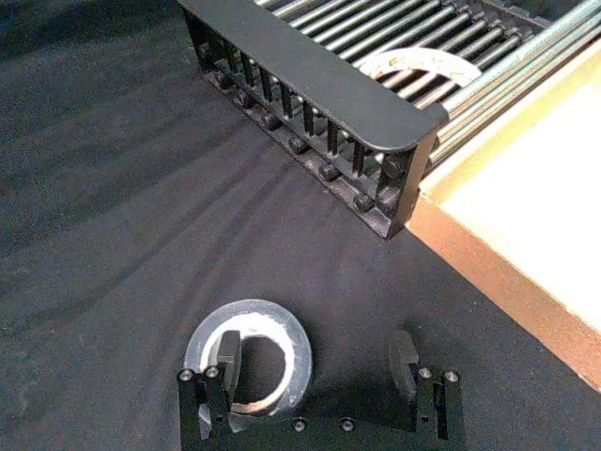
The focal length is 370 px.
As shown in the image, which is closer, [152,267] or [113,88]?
[152,267]

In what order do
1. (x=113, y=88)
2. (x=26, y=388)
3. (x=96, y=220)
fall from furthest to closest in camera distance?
1. (x=113, y=88)
2. (x=96, y=220)
3. (x=26, y=388)

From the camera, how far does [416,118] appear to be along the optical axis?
15.3cm

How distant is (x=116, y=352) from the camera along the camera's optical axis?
20.0 centimetres

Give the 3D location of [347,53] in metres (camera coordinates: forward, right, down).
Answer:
(0.300, 0.037, -0.145)

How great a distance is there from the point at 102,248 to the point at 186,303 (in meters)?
0.072

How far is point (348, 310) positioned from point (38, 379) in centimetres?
17.0

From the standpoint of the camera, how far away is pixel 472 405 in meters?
0.175

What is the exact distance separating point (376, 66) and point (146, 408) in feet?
0.875

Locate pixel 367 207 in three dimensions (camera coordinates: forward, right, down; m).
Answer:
(0.225, 0.039, -0.015)

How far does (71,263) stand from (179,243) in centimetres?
6.9

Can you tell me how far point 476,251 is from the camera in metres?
0.185

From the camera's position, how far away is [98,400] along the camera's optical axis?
7.41 inches

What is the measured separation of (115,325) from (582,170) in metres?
0.304

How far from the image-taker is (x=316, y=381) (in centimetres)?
18.6

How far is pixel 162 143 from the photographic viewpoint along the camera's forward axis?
280 millimetres

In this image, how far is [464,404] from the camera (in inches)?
6.91

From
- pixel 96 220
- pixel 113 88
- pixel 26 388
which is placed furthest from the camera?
pixel 113 88

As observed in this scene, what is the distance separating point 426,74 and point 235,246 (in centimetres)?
19.3

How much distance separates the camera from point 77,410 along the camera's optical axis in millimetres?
187

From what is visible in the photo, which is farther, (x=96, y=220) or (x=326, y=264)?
(x=96, y=220)

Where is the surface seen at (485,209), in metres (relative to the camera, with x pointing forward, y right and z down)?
(0.229, 0.114, -0.014)
